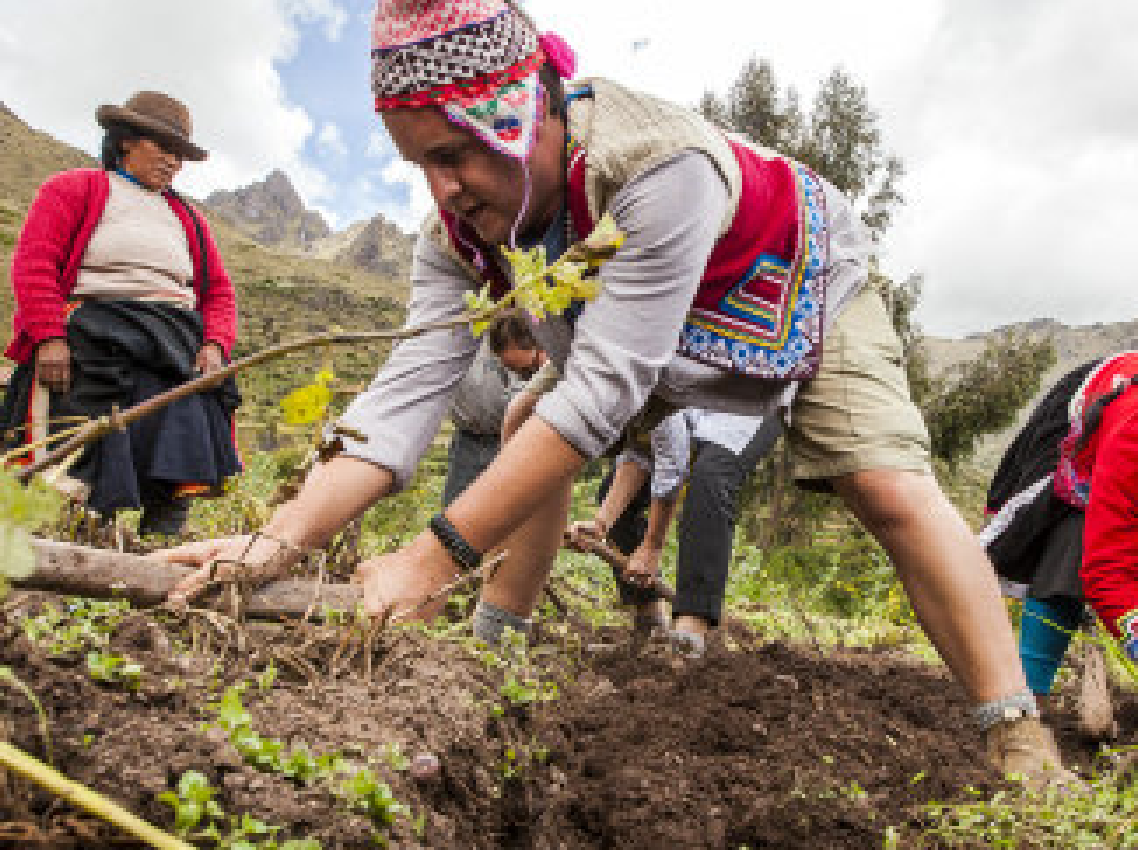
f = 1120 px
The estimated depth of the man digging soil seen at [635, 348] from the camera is 149 centimeters.
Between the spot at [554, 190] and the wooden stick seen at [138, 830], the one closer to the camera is the wooden stick seen at [138, 830].
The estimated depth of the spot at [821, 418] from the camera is 175 centimeters.
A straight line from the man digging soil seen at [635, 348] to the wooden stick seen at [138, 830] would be 88 centimeters long.
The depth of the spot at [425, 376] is 180 centimeters.
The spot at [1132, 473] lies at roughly 198 centimeters from the camera.
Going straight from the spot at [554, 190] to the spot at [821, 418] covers 54 centimeters.
